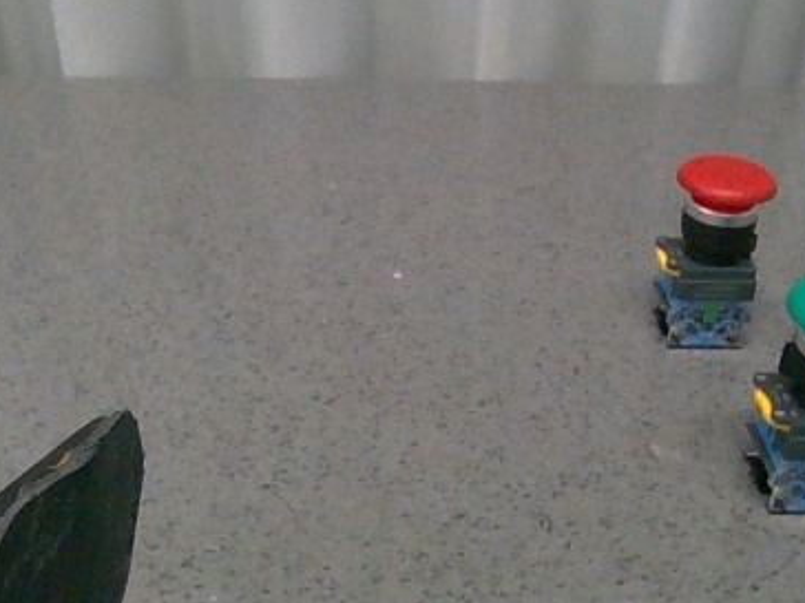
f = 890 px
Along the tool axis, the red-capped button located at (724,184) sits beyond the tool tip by 9 in.
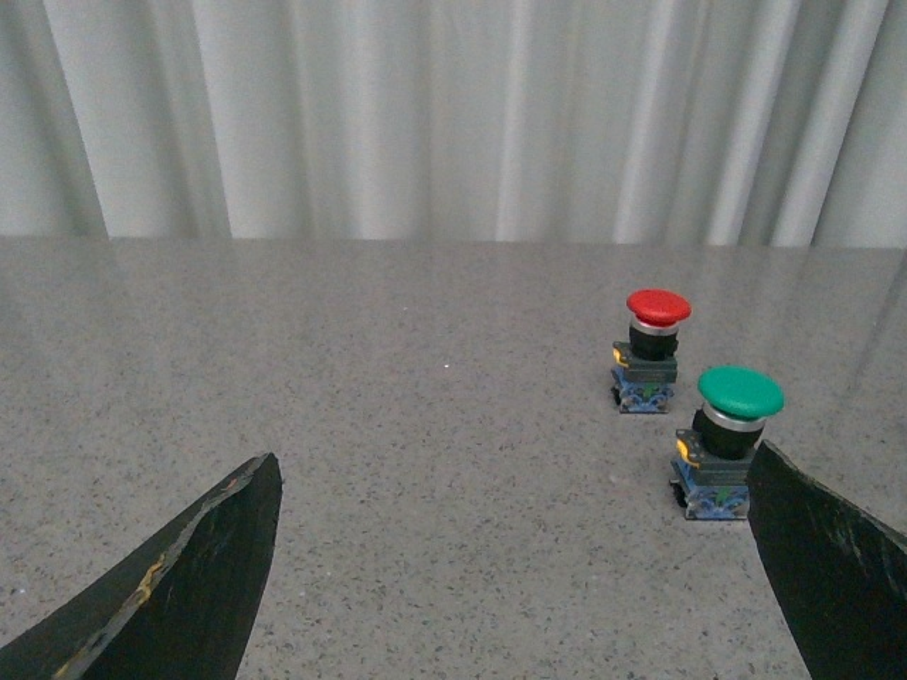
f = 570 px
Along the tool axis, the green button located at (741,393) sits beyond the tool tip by 6 in.
